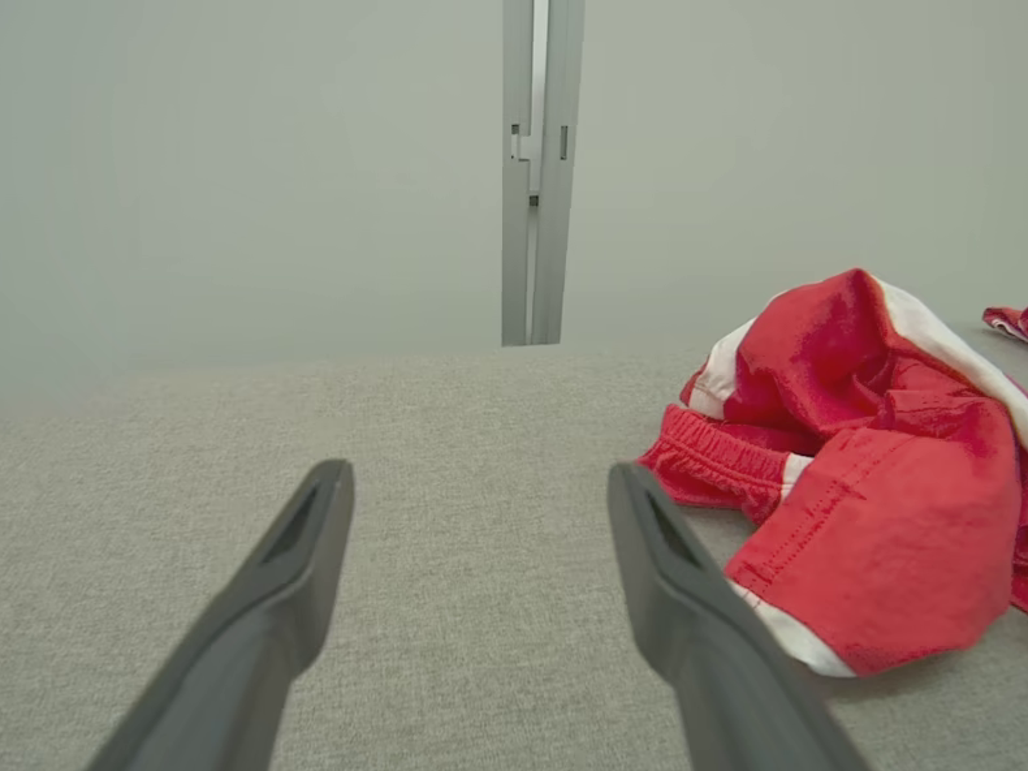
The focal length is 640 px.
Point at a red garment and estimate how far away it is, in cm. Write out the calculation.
Position in the image: (851, 431)
Endpoints: (720, 342), (1000, 614)
Size in pixels = √((1000 - 720)² + (614 - 342)²) = 390 px
Actual size ≈ 16.6 cm
Depth = focal length × actual size / size in pixels = 640 × 16.6 / 390 = 27.2 cm
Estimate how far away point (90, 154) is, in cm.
66.5
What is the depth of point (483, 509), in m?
0.31
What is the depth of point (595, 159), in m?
0.72
